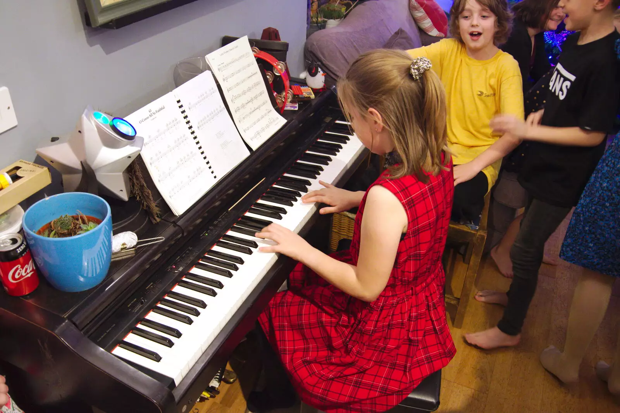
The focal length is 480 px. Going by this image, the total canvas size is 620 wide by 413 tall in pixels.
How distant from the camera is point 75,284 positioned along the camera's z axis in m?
1.13

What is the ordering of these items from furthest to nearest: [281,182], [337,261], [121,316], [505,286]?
[505,286] > [281,182] > [337,261] > [121,316]

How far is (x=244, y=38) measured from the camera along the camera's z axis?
5.85 feet

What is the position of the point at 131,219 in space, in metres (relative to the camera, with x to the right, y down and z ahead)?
(-0.51, 0.04, 1.37)

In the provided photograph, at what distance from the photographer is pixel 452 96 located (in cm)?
228

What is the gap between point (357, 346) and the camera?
1.51 meters

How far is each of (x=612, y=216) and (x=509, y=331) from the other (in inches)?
33.2

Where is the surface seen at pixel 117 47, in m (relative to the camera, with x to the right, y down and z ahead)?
(-0.62, -0.51, 1.54)

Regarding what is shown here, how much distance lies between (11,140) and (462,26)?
1855mm

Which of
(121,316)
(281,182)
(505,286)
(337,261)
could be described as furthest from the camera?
(505,286)

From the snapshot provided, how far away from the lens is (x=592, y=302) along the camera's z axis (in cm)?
192

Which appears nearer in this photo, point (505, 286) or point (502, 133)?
point (502, 133)

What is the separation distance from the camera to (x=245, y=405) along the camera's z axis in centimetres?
204

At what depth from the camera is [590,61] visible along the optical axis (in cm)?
170

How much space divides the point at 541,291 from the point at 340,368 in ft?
5.70

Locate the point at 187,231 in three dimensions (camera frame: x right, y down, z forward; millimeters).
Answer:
(-365, 76, 1431)

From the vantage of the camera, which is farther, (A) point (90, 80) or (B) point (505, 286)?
(B) point (505, 286)

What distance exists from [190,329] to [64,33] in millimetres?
907

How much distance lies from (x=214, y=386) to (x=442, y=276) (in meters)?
1.06

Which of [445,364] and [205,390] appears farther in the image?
[205,390]

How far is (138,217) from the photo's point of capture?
4.55 ft

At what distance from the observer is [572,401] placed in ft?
6.99

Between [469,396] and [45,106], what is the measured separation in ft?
6.60
